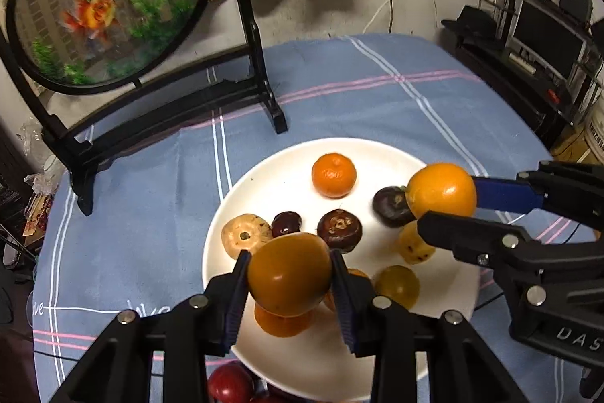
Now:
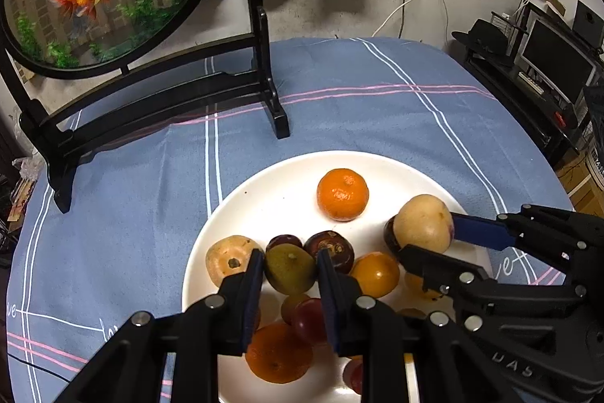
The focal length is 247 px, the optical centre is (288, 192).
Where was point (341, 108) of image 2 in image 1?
[331, 103]
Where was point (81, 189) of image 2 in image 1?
[103, 192]
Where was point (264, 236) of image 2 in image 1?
[269, 213]
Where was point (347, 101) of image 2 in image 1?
[337, 96]
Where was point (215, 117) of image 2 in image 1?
[220, 119]
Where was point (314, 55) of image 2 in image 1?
[306, 56]
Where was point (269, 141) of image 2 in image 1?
[270, 136]
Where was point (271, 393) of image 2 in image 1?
[282, 346]
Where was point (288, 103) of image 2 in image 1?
[285, 102]
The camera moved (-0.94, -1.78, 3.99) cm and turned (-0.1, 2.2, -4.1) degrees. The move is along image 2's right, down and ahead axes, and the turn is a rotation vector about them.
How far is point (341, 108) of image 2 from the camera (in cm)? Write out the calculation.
In image 1: (331, 103)
Lens distortion: small
Corrected for the turn = (331, 103) rotated by (0.1, -2.2, 4.1) degrees = (328, 106)
Parallax in x = 328 - 341 = -13 px
Pixels from centre = 328 - 288 = 40 px
Depth = (focal length * move right - pixels from centre * move ahead) / parallax = (247 * (-0.94) - 40 * 3.99) / (-13) = (-232.18 - 159.6) / (-13) = -391.78 / (-13) = 30.1 cm
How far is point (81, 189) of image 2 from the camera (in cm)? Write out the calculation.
In image 1: (103, 192)
Lens distortion: too large to triangulate
Depth by eye ~ 26.2 cm
